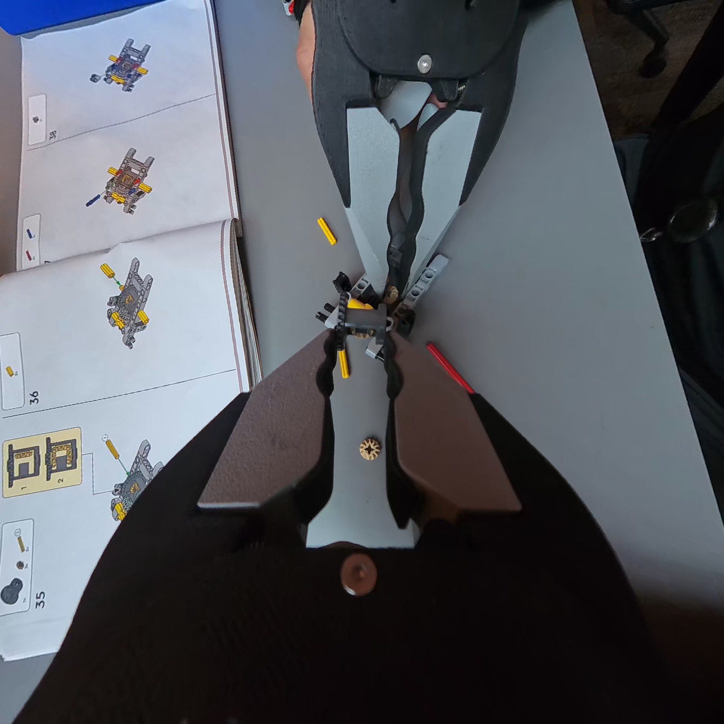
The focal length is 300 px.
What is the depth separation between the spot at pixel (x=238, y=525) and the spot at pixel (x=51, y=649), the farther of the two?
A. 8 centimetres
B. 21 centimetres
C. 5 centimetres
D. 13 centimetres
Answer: D.
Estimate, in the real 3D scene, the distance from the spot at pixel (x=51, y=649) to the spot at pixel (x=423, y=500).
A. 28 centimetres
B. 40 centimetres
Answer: A.
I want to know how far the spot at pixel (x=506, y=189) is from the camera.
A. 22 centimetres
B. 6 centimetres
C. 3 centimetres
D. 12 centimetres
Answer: A.
